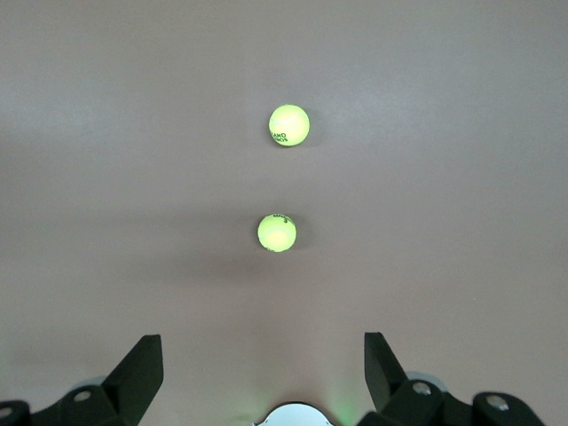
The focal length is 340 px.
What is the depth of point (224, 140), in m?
0.624
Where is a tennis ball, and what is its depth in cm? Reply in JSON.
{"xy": [288, 124], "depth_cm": 55.4}
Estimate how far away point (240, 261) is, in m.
0.666
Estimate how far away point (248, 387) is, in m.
0.717
